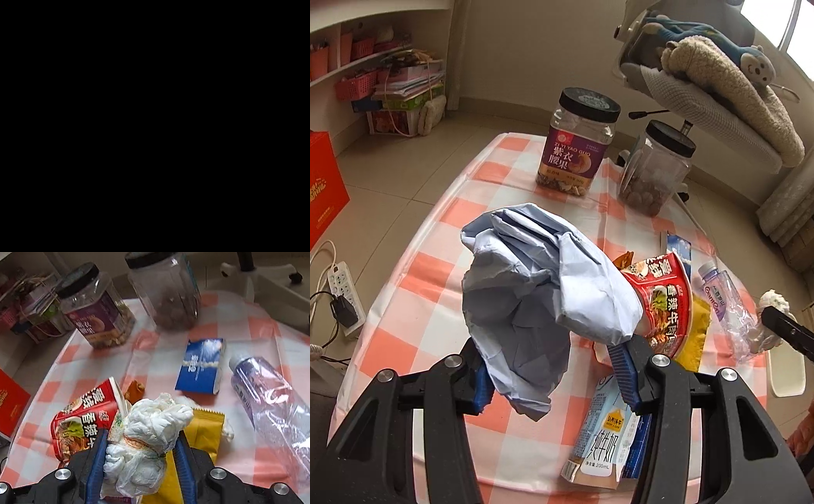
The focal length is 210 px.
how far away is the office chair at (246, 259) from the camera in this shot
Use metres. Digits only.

0.583

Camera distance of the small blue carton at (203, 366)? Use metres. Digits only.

0.295

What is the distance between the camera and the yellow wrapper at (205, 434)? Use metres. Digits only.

0.219

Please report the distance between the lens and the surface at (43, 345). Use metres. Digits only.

1.302

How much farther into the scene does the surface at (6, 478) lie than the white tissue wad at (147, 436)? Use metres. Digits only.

0.224

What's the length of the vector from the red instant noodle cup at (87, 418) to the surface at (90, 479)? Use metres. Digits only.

0.143

